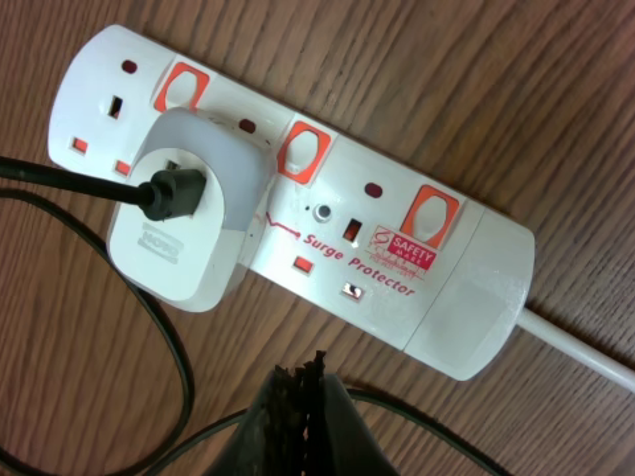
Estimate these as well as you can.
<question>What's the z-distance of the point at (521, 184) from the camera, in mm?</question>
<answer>173mm.</answer>
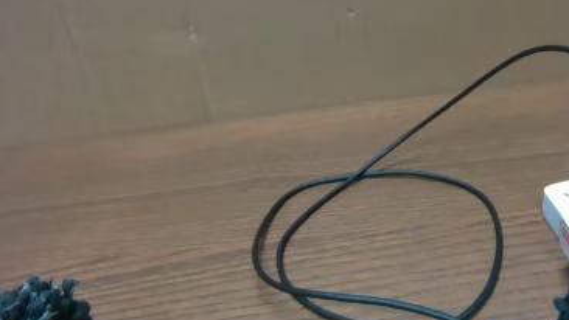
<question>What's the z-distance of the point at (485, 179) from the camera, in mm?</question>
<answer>434mm.</answer>
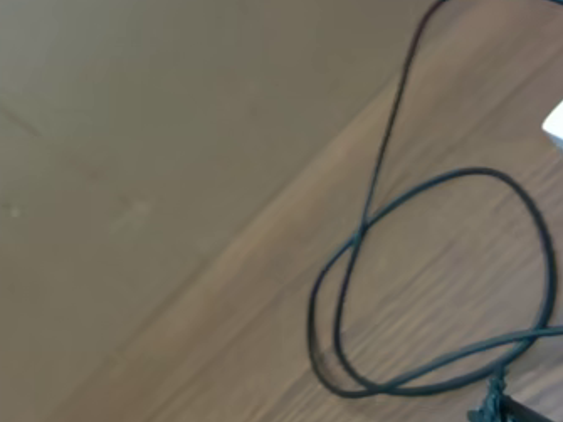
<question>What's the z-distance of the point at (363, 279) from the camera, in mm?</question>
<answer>446mm.</answer>
